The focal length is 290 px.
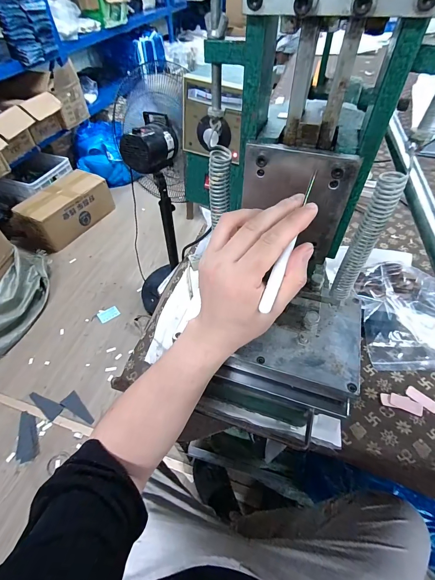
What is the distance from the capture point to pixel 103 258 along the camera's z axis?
1.729 meters

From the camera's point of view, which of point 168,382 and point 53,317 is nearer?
point 168,382

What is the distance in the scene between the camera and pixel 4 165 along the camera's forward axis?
1.667m

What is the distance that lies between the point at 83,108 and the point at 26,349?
171.5cm

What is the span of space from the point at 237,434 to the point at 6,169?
6.267ft

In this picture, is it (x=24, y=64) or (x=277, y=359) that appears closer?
(x=277, y=359)

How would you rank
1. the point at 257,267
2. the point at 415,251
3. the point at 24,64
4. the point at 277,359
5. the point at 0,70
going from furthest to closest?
the point at 24,64 → the point at 0,70 → the point at 277,359 → the point at 415,251 → the point at 257,267

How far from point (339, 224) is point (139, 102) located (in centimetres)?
108.8

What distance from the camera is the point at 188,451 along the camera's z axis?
974 mm

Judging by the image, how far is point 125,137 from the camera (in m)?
0.952

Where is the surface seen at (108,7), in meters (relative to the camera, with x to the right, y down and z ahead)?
(-0.776, -2.010, 2.043)

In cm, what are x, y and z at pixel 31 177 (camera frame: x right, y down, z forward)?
(-132.3, -79.7, 204.0)

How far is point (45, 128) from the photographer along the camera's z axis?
6.089 ft

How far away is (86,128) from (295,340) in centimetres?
235.2

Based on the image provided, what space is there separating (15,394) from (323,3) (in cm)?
160.9

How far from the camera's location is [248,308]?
0.806ft

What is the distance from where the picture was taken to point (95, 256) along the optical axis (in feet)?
5.753

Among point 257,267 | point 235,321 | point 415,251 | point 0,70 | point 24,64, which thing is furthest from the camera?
point 24,64

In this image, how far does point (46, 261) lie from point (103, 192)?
622mm

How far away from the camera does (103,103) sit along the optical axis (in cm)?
234.6

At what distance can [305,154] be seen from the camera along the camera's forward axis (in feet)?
0.821

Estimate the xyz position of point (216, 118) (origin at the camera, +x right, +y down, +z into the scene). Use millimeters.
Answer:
(-1, -169, 282)
